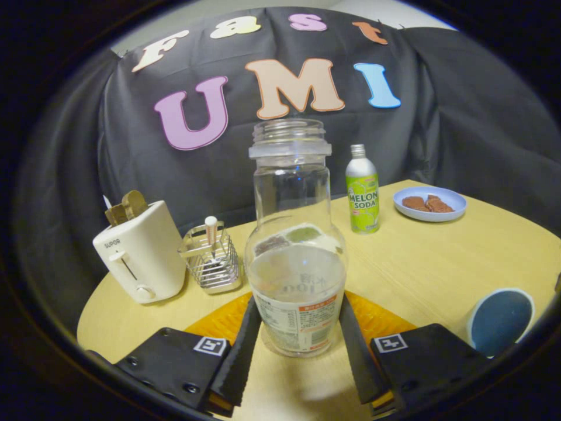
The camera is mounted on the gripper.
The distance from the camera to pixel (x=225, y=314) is 4.0 inches.
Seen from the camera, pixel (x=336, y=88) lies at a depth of 22.7 inches.
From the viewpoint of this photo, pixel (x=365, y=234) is 13.1 inches away.
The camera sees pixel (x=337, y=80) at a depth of 22.3 inches.
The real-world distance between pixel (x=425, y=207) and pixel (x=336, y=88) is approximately 23.5 inches.
